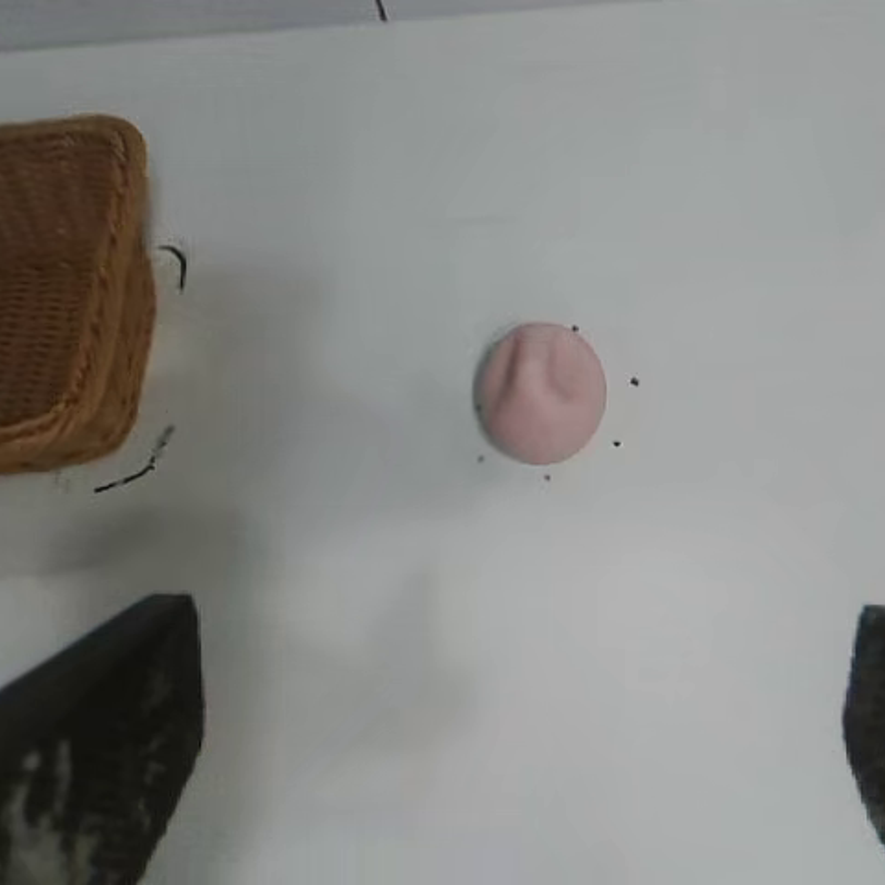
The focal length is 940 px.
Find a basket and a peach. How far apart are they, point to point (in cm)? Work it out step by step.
Basket: pixel (24, 297), depth: about 51.1 cm
Peach: pixel (541, 391), depth: about 42.0 cm
Difference in the image plane: about 28.0 cm
Depth difference = 51.1 - 42.0 = 9.1 cm
Total distance = sqrt(difference in the image plane^2 + depth difference^2) = sqrt(28.0^2 + 9.1^2) = 29.4 cm
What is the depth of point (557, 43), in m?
0.575
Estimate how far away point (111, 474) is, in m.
0.470
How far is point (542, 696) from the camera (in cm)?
40.1
